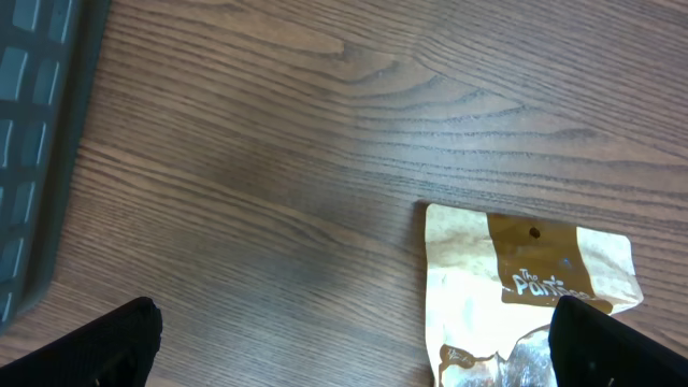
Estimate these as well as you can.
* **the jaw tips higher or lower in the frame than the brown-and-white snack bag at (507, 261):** Lower.
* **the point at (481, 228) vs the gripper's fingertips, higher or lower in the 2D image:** Higher.
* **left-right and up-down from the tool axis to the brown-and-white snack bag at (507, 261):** Right by 11.3 centimeters, then down by 7.6 centimeters.
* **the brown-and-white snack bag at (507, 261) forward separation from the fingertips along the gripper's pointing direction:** 12.6 centimeters.
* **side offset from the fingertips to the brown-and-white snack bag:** Right by 11.3 centimeters.
